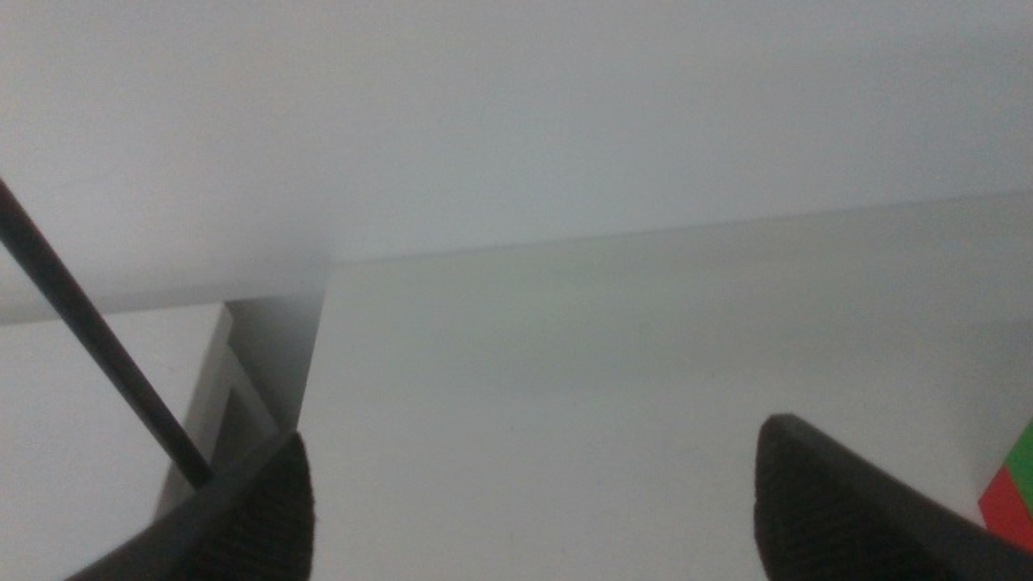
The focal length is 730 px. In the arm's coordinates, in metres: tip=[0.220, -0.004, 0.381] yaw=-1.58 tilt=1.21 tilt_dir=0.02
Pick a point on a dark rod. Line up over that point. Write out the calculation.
Dark rod: pixel (26, 244)
Where the gripper would land: below the picture
Offset right in the picture ≈ -0.276 m
Offset up in the picture ≈ 0.243 m
Picture right, in the arm's axes = (cos(yaw), sin(yaw)) = (cos(-1.58), sin(-1.58)) = (-0.009, -1.000)
Picture up, in the arm's axes = (-sin(yaw), cos(yaw)) = (1.000, -0.009)
Move = offset right * picture right + offset up * picture up = -0.276 * (-0.009, -1.000) + 0.243 * (1.000, -0.009) = (0.245, 0.274) m
Goal = tip + move = (0.220, -0.004) + (0.245, 0.274) = (0.465, 0.270) m
Length of the move = sqrt(0.245^2 + 0.274^2) = 0.368 m
Lined up already (within 0.02 m)? 0.368 >= 0.02, so no
